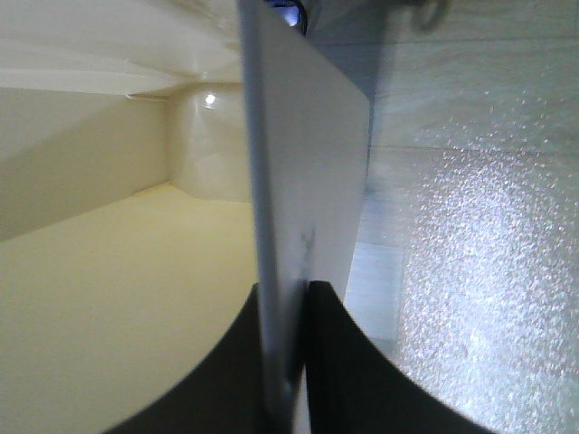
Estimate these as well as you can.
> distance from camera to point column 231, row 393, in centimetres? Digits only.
6.9
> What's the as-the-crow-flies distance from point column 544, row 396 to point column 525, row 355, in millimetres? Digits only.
53
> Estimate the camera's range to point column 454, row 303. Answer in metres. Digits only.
0.582
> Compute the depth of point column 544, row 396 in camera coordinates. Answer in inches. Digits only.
21.7
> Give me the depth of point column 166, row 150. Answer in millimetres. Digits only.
564
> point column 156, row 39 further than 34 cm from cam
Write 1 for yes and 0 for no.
0
